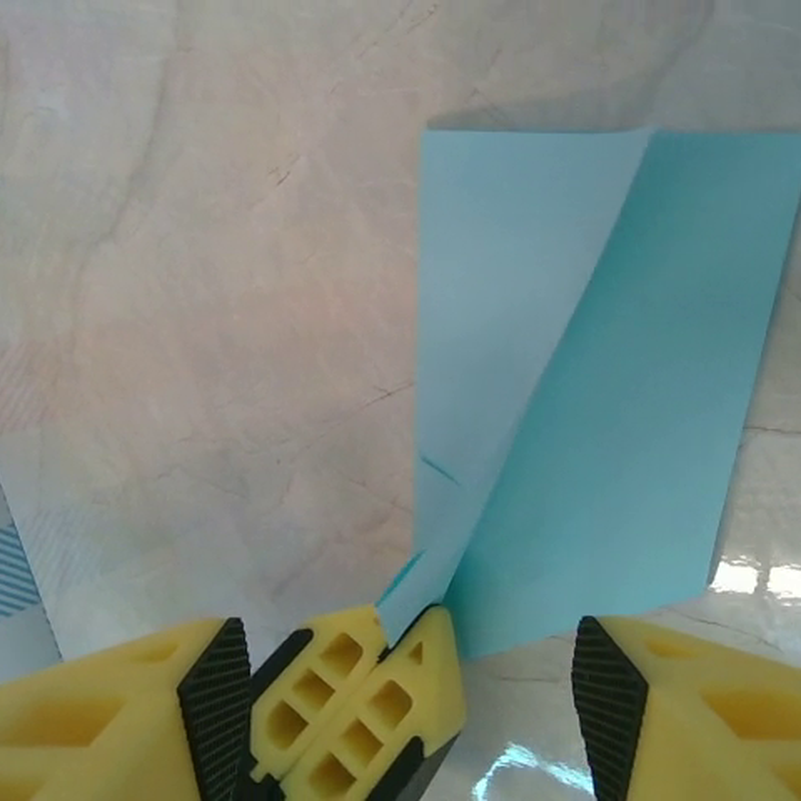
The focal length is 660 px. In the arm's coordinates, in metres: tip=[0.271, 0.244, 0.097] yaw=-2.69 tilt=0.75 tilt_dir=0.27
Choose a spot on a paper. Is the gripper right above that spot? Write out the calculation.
Paper: pixel (583, 404)
Where the gripper would land: (662, 456)
Error right in the image ≈ -0.022 m
Error up in the image ≈ 0.008 m
Image right, in the arm's axes = (cos(yaw), sin(yaw)) = (cos(-2.69), sin(-2.69)) = (-0.900, -0.436)
Image up, in the arm's axes = (-sin(yaw), cos(yaw)) = (0.436, -0.900)
Move = error right × image right + error up × image up = -0.022 × (-0.900, -0.436) + 0.008 × (0.436, -0.900) = (0.023, 0.002) m
New position = tip + move = (0.271, 0.244) + (0.023, 0.002) = (0.294, 0.246) m
Length of the move = √(0.023² + 0.002²) = 0.023 m
Lined up (within 0.02 m)? 0.023 ≥ 0.02, so no
